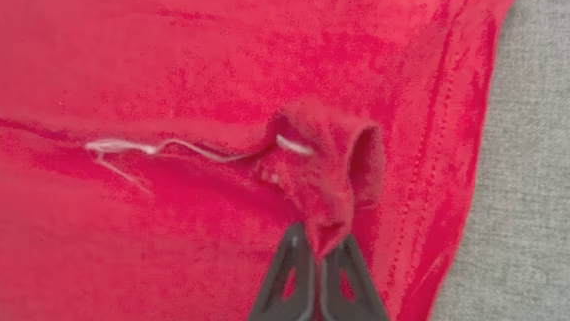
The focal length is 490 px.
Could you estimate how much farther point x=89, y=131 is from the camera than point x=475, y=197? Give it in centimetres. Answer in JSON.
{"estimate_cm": 3.7}
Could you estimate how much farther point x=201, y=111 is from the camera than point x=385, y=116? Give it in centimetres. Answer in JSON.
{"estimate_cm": 3.1}
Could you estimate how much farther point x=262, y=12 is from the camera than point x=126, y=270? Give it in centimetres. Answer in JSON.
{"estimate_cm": 4.4}
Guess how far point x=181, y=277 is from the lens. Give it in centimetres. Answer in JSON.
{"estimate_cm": 14.8}
